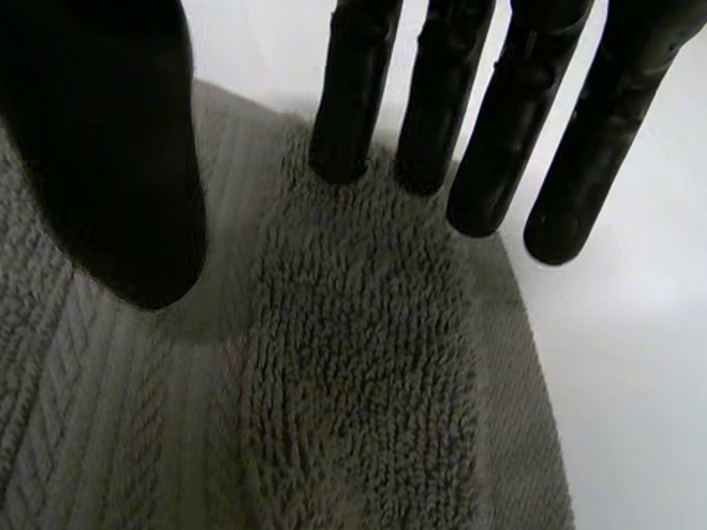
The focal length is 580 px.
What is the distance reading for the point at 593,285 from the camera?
196 millimetres

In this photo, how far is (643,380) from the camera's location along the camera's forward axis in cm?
18.0

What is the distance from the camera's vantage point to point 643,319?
7.73 inches

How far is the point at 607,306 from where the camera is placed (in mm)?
193

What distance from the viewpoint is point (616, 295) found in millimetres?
198

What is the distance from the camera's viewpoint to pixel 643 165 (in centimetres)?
26.2

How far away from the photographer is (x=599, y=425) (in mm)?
165
